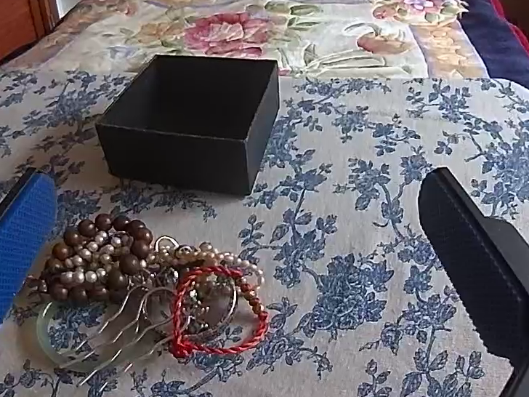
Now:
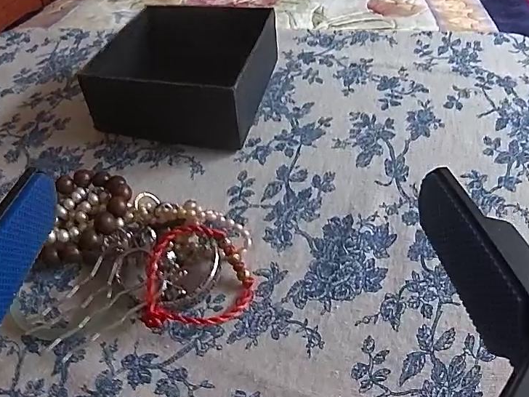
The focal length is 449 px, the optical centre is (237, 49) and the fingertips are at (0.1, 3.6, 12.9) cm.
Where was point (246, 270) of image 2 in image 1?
[261, 305]
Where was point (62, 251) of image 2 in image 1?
[90, 290]
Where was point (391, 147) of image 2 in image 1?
[387, 191]
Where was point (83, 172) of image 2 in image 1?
[103, 216]
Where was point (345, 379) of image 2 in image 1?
out of view
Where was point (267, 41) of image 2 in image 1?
[271, 93]
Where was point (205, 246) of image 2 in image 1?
[222, 285]
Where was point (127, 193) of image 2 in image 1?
[148, 237]
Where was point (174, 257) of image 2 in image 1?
[196, 294]
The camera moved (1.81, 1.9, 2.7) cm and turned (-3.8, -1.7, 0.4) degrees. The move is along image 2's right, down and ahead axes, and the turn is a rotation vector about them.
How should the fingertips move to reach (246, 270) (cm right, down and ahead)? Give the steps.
Same point in image 1: (261, 305)
Lens distortion: too large to triangulate
Estimated depth ≈ 22.5 cm
Right of the camera ≈ 0.5 cm
Down from the camera ≈ 12.1 cm
Offset = (right, down, depth) − fingertips = (0.5, 12.1, 22.5) − (0.1, 3.6, 12.9) = (0.4, 8.5, 9.6) cm
Would closing now pinch that exact spot? no
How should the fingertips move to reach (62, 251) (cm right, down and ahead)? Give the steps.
Same point in image 1: (90, 290)
Lens distortion: significant, but it mostly cancels in the depth
Corrected for the turn = (90, 290) rotated by (3.8, 1.7, -0.4) degrees = (111, 252)
Disparity in x = 111 − 62 = 49 px
Pixels from centre = 111 − 237 = -126 px
Depth = (focal length × move right − pixels from centre × move ahead) / disparity = (449 × 1.81 − (-126) × 2.7) / 49 = (812.69 − (-340.2)) / 49 = 1152.89 / 49 = 23.5 cm
Right of the camera ≈ -10.5 cm
Down from the camera ≈ 12.1 cm
Offset = (right, down, depth) − fingertips = (-10.5, 12.1, 23.5) − (0.1, 3.6, 12.9) = (-10.6, 8.5, 10.6) cm
Would closing now pinch that exact spot? no
